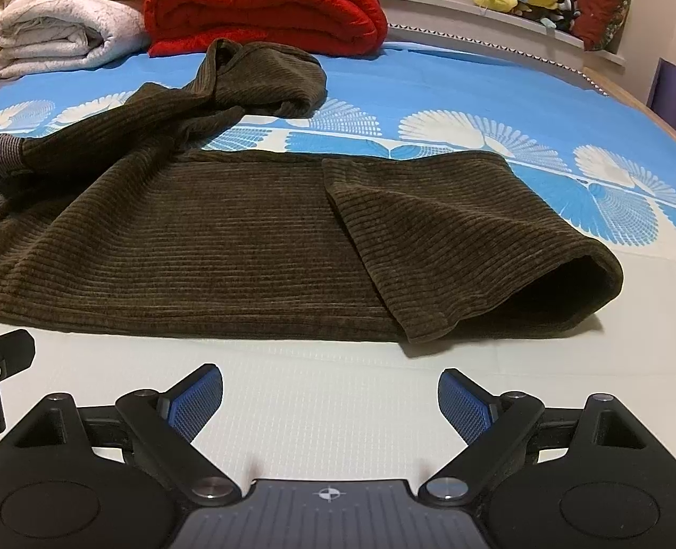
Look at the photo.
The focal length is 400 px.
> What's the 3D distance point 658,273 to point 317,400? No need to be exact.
14 inches
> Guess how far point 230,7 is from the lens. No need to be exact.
27 inches
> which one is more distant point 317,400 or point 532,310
Point 532,310
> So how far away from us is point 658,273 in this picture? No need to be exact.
12 inches
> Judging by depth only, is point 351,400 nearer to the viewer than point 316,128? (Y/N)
Y
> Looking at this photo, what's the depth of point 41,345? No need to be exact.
7 inches
